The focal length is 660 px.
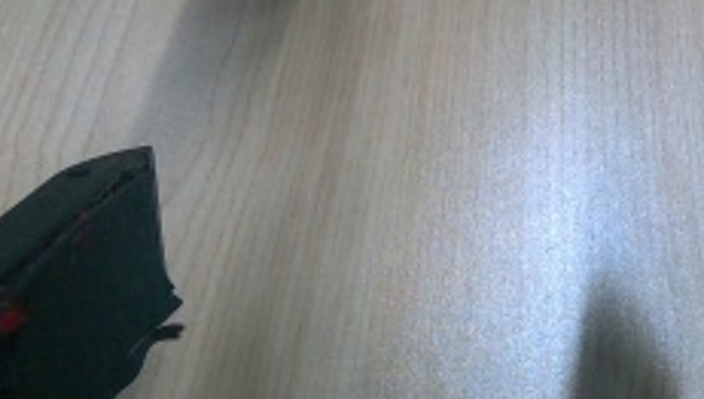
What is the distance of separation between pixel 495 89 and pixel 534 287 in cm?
4.1

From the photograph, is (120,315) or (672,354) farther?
(672,354)

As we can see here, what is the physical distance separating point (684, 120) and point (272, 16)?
0.289ft

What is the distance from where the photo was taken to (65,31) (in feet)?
0.45

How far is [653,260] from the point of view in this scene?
120 millimetres

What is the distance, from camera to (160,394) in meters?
0.11

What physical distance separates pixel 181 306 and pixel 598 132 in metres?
0.09

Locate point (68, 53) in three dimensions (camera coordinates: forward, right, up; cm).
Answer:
(13.6, -5.7, 3.0)

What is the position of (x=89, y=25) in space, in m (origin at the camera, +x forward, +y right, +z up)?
(0.138, -0.054, 0.036)

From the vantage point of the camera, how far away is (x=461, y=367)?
113 mm

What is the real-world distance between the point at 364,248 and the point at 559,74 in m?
0.06

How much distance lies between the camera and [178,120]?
13.0 centimetres

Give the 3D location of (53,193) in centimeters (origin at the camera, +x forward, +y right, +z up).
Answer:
(8.0, -3.5, 0.1)

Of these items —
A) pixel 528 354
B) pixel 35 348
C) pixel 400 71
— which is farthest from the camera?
pixel 400 71

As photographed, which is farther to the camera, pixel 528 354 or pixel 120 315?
pixel 528 354

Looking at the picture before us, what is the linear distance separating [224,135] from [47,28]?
0.04m

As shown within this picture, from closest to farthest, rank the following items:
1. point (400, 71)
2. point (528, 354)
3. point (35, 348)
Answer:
point (35, 348), point (528, 354), point (400, 71)

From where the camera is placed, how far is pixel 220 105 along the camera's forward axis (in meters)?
0.13

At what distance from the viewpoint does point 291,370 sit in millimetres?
113

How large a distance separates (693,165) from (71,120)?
12.2cm

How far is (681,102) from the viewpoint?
0.13m

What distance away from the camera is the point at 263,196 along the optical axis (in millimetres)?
124

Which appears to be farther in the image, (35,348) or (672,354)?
(672,354)
